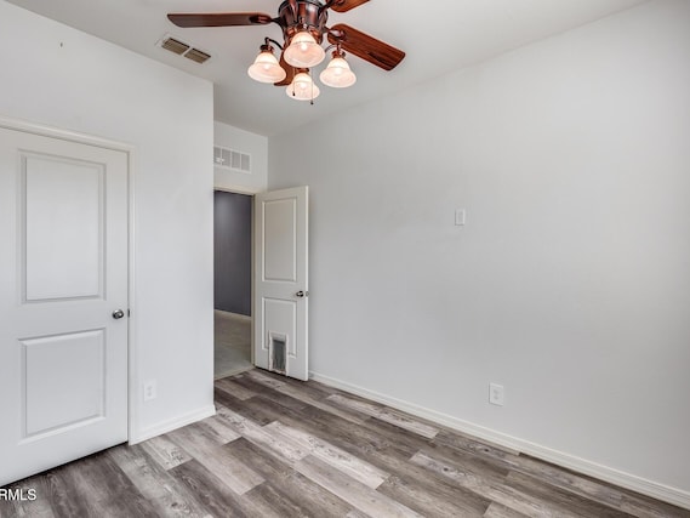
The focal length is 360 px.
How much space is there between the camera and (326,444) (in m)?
2.49

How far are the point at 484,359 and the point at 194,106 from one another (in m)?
2.91

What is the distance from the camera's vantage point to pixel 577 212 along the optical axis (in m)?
2.24

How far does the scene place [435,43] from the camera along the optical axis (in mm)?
2365

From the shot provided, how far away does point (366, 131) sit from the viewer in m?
3.28

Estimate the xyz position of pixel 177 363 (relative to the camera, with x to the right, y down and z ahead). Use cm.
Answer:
(-128, 80, 271)

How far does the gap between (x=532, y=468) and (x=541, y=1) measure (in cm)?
272

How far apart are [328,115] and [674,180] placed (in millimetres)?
2712

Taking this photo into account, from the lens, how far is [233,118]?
11.9 ft

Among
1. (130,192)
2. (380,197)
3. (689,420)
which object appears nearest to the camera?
(689,420)

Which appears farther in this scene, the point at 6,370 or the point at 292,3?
the point at 6,370

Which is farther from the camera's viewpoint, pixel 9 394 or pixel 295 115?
pixel 295 115

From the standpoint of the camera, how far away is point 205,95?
285cm

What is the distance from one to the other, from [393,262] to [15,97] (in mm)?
2719

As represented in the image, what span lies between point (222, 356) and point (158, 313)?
82.4 inches

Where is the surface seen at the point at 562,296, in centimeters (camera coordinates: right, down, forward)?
(137, 24, 230)

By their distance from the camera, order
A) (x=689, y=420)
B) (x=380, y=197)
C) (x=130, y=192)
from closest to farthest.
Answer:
1. (x=689, y=420)
2. (x=130, y=192)
3. (x=380, y=197)

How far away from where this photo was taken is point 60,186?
7.04 feet

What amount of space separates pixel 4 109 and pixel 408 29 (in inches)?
93.2

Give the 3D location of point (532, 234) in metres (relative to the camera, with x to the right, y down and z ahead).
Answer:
(1.25, -0.16, 2.41)

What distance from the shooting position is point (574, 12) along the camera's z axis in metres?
2.08

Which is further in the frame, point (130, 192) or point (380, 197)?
point (380, 197)

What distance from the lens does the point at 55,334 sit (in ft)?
7.04
